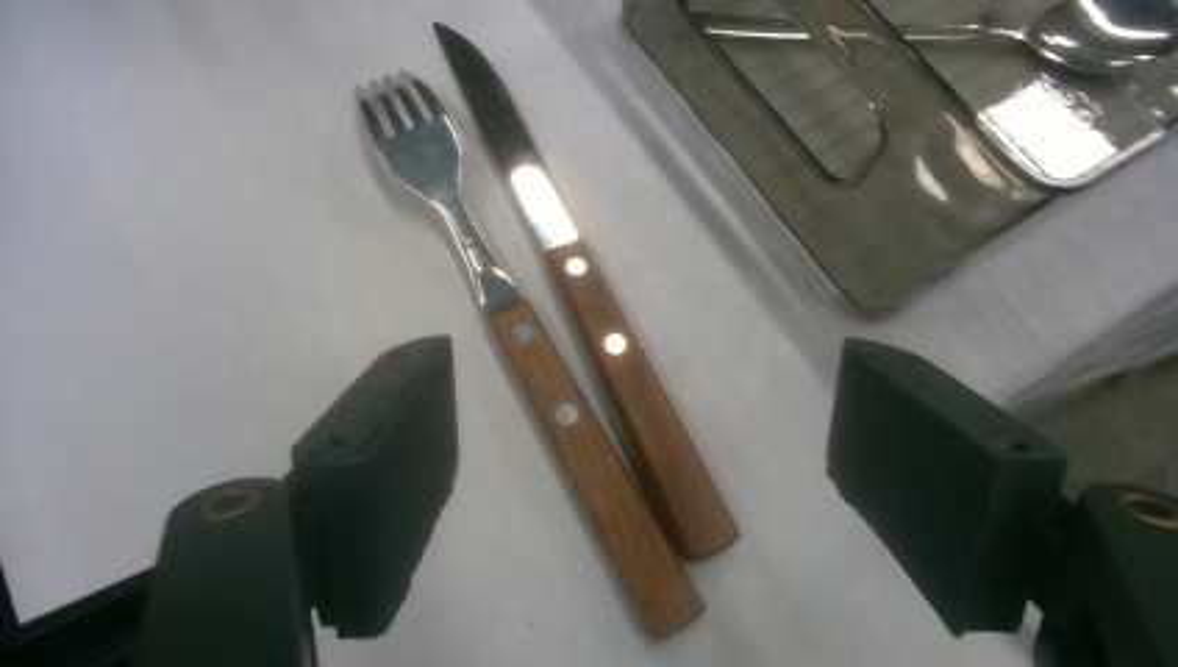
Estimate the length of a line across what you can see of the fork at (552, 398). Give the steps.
Actual span ≈ 19.3 cm
Edge pixels: (384, 78), (673, 629)
Span in the image = sqrt((673 - 384)^2 + (629 - 78)^2) = 622 px
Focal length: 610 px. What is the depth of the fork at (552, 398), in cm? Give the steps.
Depth = focal length * actual span / span in the image = 610 * 19.3 / 622 = 18.9 cm
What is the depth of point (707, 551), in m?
0.155
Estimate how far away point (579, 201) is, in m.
0.202
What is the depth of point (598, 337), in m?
0.175
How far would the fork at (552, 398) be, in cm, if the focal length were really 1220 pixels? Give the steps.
Depth = focal length * actual span / span in the image = 1220 * 19.3 / 622 = 37.9 cm
